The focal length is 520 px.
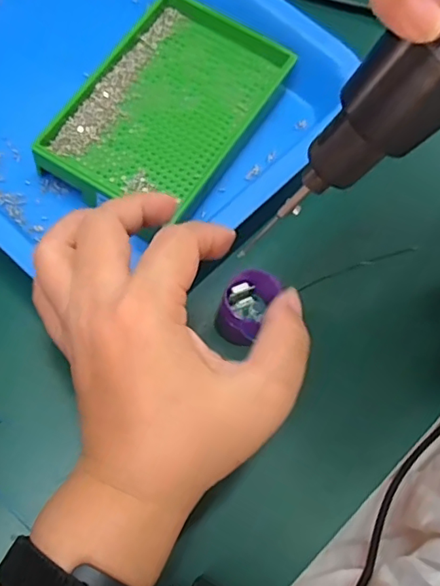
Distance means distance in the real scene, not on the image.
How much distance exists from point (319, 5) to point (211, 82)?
0.114 m

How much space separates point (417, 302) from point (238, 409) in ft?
0.567

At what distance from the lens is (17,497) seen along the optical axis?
23.0 centimetres

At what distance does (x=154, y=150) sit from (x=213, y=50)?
0.080m

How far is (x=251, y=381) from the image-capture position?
191mm

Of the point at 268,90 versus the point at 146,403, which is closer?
the point at 146,403

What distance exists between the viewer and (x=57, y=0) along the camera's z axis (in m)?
0.379

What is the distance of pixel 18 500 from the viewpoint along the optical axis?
22.9 cm

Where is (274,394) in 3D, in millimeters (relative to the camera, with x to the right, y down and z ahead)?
(17, 39, 191)

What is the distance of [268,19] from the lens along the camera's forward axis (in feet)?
1.190

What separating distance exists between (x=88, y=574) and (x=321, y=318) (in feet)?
0.663

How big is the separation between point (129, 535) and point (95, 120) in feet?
0.766

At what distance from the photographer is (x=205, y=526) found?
0.764 ft

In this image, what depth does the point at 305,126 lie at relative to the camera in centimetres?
35.6

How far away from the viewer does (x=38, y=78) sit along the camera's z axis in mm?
352

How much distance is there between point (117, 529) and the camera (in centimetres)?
17.6

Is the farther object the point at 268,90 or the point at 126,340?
the point at 268,90

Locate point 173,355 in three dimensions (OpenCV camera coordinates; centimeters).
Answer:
(-1.9, 2.4, 18.4)

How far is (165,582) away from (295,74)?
0.301 m

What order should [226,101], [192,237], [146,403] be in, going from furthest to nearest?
[226,101] → [192,237] → [146,403]

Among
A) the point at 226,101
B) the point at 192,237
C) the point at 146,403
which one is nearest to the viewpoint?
the point at 146,403

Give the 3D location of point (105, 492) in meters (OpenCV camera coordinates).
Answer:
(-0.045, 0.077, 0.182)
